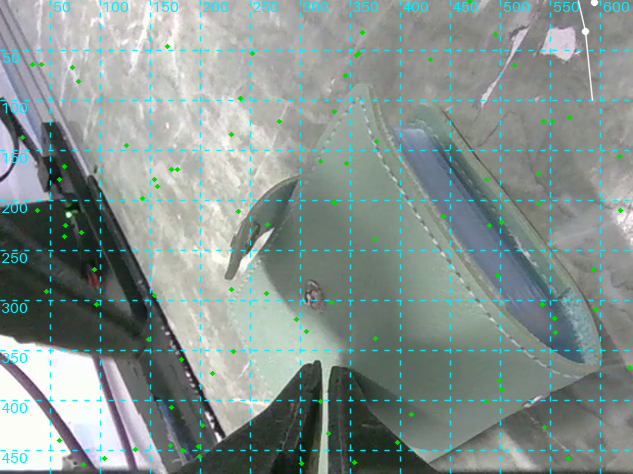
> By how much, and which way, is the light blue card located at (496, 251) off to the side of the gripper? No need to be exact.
Right by 4 cm.
